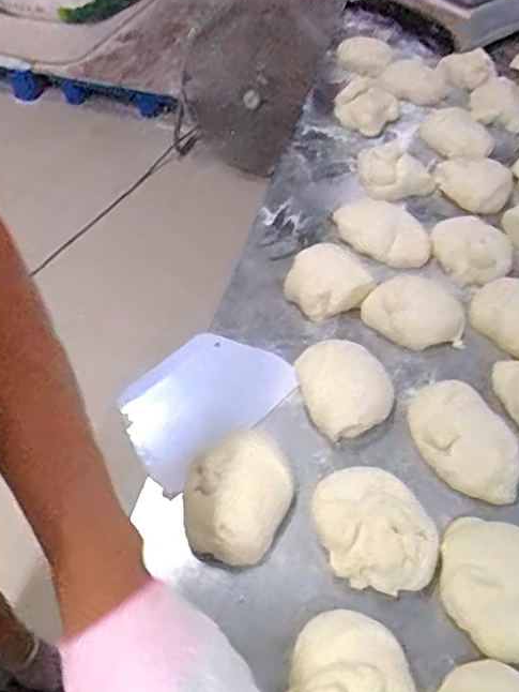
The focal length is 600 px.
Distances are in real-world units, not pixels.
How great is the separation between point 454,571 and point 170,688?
0.856ft

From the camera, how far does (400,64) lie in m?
1.190

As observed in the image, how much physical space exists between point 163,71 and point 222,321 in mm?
2221

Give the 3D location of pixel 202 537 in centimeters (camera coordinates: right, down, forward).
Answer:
(-4.8, 16.3, 51.6)

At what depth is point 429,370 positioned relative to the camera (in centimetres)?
68.2

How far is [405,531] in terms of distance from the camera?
0.506 meters

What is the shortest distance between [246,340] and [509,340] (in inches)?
12.56

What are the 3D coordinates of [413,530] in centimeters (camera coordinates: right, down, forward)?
(13.0, 15.6, 50.8)

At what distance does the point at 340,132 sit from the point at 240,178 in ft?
4.395

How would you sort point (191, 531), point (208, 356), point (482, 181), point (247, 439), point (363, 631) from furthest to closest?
point (482, 181) > point (208, 356) > point (247, 439) > point (191, 531) > point (363, 631)

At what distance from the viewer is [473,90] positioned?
1043mm

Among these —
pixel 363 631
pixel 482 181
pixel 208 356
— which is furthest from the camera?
pixel 482 181

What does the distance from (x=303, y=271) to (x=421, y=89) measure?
0.613 metres

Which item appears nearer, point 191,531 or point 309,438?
point 191,531

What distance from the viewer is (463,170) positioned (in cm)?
89.2

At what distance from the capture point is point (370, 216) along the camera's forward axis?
831mm

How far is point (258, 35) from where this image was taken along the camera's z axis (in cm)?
230.2

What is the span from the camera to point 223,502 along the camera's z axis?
0.524 meters

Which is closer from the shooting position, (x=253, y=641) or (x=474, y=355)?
(x=253, y=641)

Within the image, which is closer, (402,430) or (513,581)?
(513,581)

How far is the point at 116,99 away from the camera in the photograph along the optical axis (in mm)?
2645

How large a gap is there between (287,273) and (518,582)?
441 millimetres

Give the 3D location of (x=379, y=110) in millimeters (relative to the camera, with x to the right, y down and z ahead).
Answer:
(206, -403, 1040)
